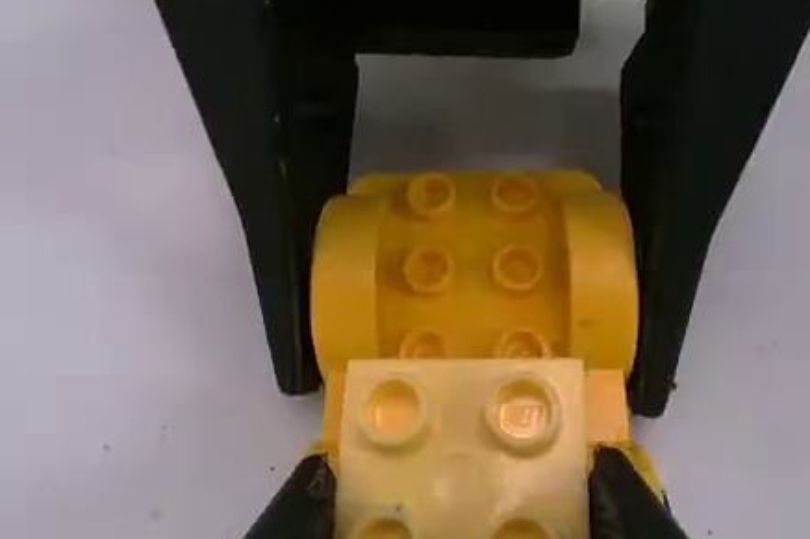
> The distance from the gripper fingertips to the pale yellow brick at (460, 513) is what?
0.009 m.
